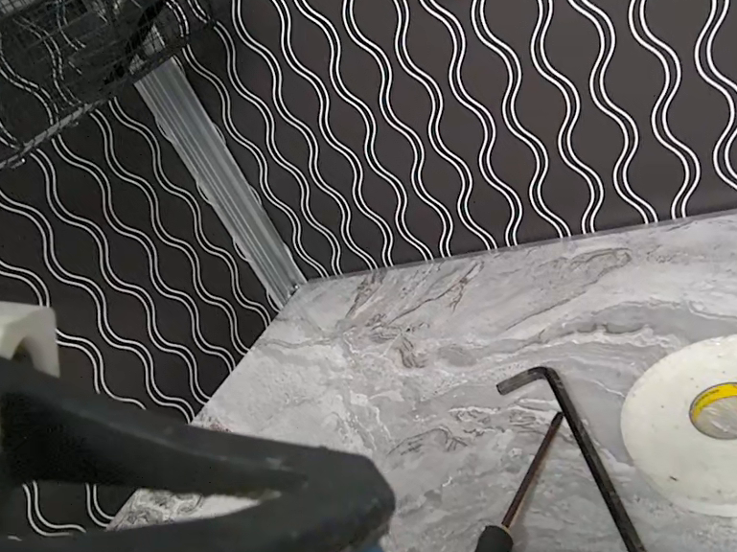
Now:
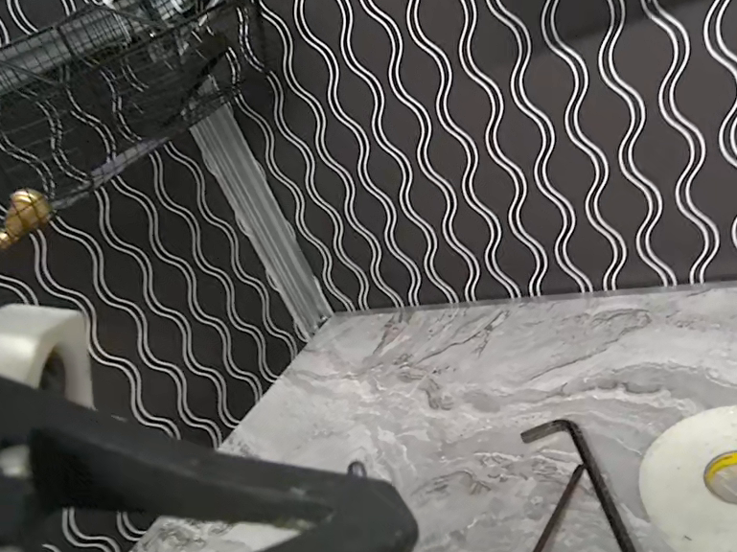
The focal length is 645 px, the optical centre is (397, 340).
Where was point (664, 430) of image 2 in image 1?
[647, 369]
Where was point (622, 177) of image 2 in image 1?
[595, 109]
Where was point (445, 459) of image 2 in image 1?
[419, 418]
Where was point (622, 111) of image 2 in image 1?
[591, 36]
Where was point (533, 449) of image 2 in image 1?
[510, 400]
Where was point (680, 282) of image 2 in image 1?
[662, 218]
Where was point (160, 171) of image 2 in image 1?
[110, 137]
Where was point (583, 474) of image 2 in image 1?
[562, 422]
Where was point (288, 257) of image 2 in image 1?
[255, 223]
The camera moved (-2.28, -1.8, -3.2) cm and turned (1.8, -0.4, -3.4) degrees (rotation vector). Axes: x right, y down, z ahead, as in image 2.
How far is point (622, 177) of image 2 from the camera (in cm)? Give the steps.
Same point in image 1: (595, 109)
Lens distortion: small, but non-square pixels can throw off triangulation
Estimated depth ≈ 58.9 cm
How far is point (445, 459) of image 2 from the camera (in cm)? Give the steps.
Same point in image 1: (419, 418)
Lens distortion: small
With the camera's turn undone = (419, 418) rotated by (-1.8, 0.4, 3.4) degrees = (418, 440)
Shift in x = 418 - 445 = -27 px
Pixels from centre = 418 - 397 = 21 px
Depth = (focal length * move right - pixels from centre * move ahead) / shift = (645 * (-2.28) - 21 * (-3.2)) / (-27) = (-1470.6 - (-67.2)) / (-27) = -1403.4 / (-27) = 52.0 cm
